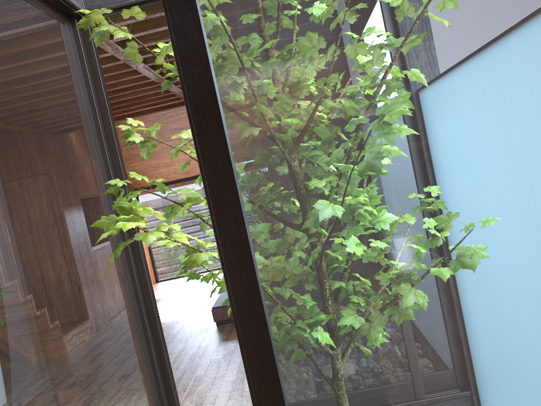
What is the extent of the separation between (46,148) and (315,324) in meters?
1.72

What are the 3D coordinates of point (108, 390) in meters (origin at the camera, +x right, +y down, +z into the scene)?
(-0.66, 0.77, 2.39)

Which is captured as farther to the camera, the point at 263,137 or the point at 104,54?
the point at 104,54

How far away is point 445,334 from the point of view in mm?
932

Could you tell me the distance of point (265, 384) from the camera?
0.93 meters

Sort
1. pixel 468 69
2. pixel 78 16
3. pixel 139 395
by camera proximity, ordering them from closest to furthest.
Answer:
pixel 468 69 → pixel 139 395 → pixel 78 16

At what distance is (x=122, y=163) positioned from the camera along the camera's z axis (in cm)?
304

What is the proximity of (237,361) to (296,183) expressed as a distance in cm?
362

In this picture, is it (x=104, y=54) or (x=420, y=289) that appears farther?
(x=104, y=54)

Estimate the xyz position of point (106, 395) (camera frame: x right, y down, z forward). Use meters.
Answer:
(-0.67, 0.78, 2.36)

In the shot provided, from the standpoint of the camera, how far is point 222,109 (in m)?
0.93

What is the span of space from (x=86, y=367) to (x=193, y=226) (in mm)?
7241

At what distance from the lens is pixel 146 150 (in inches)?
98.7

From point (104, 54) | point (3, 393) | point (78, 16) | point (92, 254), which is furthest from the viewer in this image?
point (104, 54)

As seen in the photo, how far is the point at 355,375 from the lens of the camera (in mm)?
942

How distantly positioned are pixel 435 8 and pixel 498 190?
0.29 metres

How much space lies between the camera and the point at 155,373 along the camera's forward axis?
3016 mm

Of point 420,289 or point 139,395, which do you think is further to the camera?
point 139,395

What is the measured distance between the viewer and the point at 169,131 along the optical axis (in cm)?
827

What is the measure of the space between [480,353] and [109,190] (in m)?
1.43

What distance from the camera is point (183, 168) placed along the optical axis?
2.41m

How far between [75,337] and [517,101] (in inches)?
71.6

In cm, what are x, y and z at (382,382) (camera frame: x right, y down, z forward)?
(18, 29, 94)
